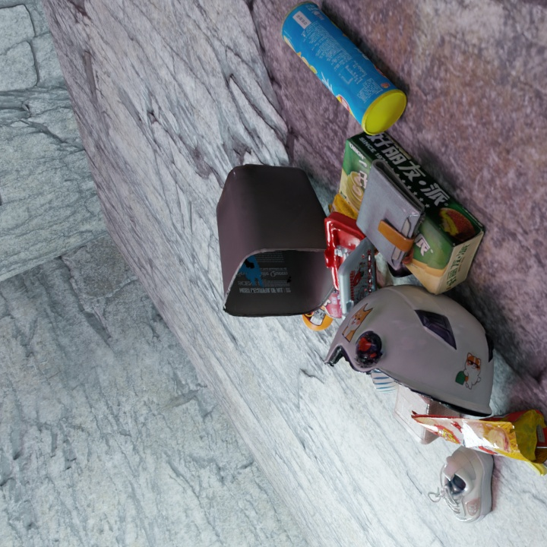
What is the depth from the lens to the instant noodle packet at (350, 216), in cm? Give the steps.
Opposite edges: (334, 197), (354, 249)
Physical size parallel to the image plane ~ 9.3 cm
Size in the image = sqrt((354 - 334)**2 + (249 - 197)**2) = 56 px
Focal length ~ 700 px
Distance = focal length * physical size / size in the image = 700 * 9.3 / 56 = 116.3 cm
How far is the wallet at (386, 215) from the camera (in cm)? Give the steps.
Opposite edges: (374, 161), (398, 269)
Physical size parallel to the image plane ~ 15.1 cm
Size in the image = sqrt((398 - 374)**2 + (269 - 161)**2) = 111 px
Distance = focal length * physical size / size in the image = 700 * 15.1 / 111 = 95.2 cm
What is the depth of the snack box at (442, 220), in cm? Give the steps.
Opposite edges: (343, 157), (472, 264)
Physical size parallel to the image plane ~ 24.0 cm
Size in the image = sqrt((472 - 343)**2 + (264 - 157)**2) = 168 px
Distance = focal length * physical size / size in the image = 700 * 24.0 / 168 = 100.0 cm
